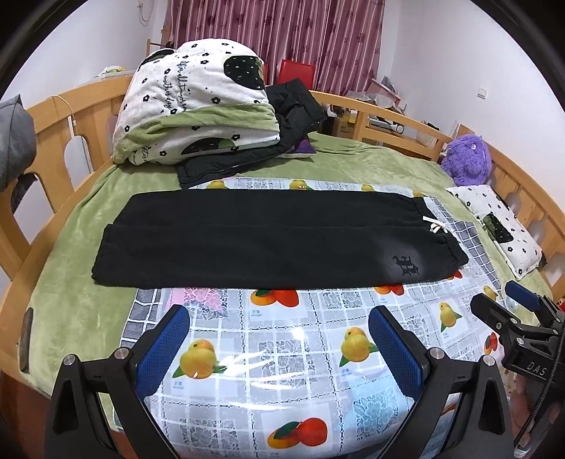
Question: How far off is the spot at (393, 284) from whoever took this picture?
Answer: Its depth is about 16.4 inches.

Question: The spot at (406, 337) is it farther from camera than the fruit-print plastic sheet at (289, 338)?
Answer: No

Question: Report the depth value at the spot at (236, 109).
Answer: It's 22.3 inches away.

Question: Now determine: the spot at (334, 130) or the black pants at (268, 240), which is farther from the camera?
Answer: The spot at (334, 130) is more distant.

Question: Determine whether the spot at (252, 404) is located at a distance greater than 16 inches from the camera.
Answer: No

Question: How far from the fruit-print plastic sheet at (289, 338) is the black pants at (268, 240)?
Answer: ~8.0 inches

